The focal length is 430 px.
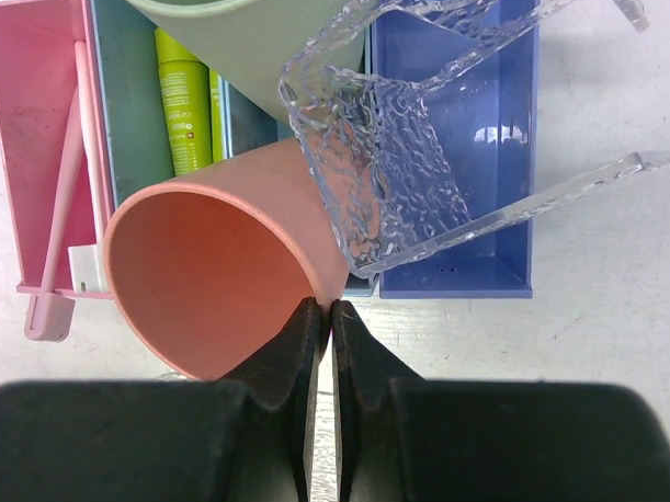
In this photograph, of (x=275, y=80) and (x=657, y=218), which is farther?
(x=657, y=218)

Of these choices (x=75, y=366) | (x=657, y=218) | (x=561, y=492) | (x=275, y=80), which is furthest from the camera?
(x=75, y=366)

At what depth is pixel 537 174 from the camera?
265mm

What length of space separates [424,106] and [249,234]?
0.14 metres

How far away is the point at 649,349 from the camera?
27.1cm

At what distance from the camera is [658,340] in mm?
269

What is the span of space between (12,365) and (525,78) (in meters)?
0.45

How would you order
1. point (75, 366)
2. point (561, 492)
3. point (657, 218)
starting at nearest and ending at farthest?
point (561, 492)
point (657, 218)
point (75, 366)

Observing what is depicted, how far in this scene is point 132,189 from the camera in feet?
0.84

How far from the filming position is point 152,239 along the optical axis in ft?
0.54

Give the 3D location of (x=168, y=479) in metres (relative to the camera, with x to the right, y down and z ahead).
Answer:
(-0.011, 0.015, 0.029)

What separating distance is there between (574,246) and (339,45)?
0.636 ft

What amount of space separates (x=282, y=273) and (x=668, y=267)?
0.766 ft

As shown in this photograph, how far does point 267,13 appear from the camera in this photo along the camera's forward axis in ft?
0.41

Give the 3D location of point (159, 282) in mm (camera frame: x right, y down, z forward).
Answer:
(-72, 13, 176)

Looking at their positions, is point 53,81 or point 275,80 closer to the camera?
point 275,80

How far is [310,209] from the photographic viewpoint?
148 millimetres

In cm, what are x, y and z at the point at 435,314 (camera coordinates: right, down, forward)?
(6.9, 4.3, 29.4)

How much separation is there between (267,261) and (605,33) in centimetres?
22.9

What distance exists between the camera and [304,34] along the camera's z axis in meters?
0.15

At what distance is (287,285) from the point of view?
0.683ft

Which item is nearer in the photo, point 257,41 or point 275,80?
point 257,41
